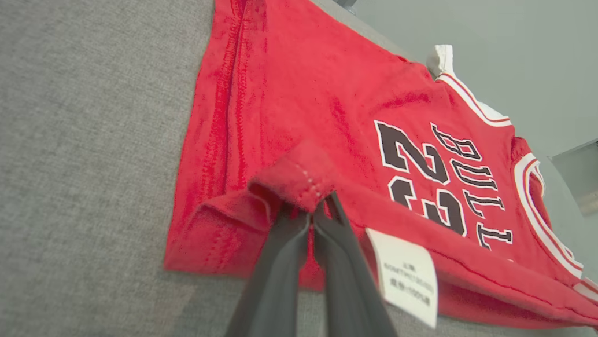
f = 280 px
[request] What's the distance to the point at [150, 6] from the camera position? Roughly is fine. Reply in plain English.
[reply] Estimated at 17 centimetres.
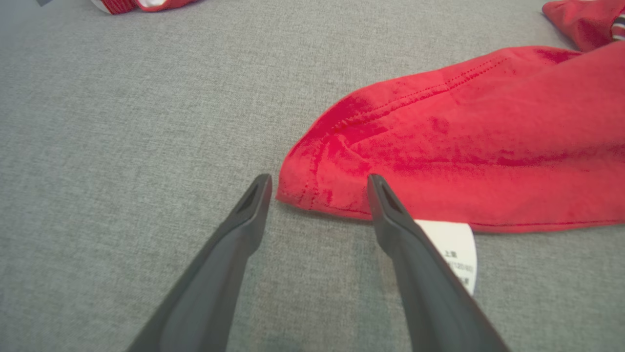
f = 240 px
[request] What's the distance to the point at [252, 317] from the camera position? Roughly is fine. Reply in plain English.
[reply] Estimated at 10 centimetres.
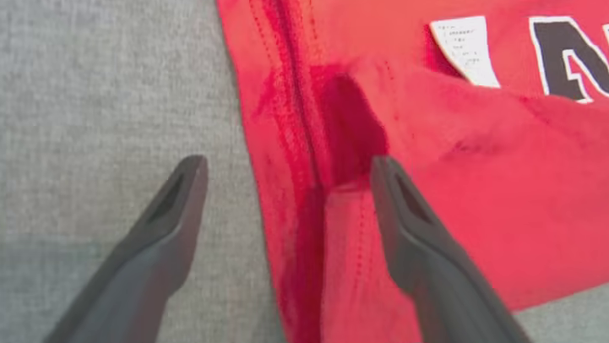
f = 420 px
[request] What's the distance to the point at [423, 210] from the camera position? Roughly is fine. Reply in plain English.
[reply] Estimated at 9 centimetres.
